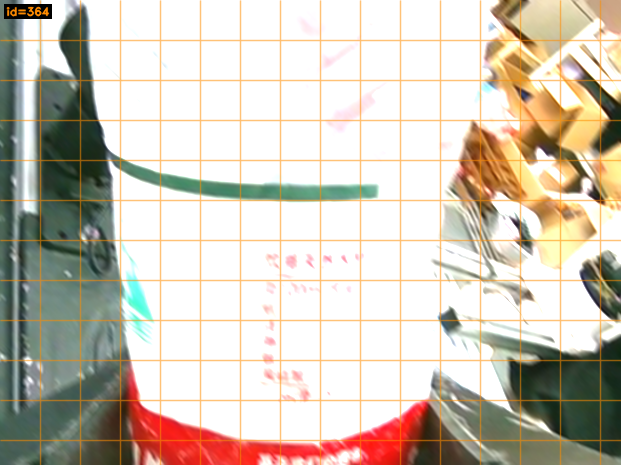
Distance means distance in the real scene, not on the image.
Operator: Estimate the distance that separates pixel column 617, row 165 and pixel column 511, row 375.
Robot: 315 cm
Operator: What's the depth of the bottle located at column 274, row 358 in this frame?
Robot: 8 cm
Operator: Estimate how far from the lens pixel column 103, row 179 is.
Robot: 50 cm
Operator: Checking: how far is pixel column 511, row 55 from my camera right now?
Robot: 430 cm
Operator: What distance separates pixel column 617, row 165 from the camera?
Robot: 367 cm
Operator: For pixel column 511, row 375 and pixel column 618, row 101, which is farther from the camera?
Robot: Pixel column 618, row 101
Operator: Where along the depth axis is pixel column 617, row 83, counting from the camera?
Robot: 383 cm
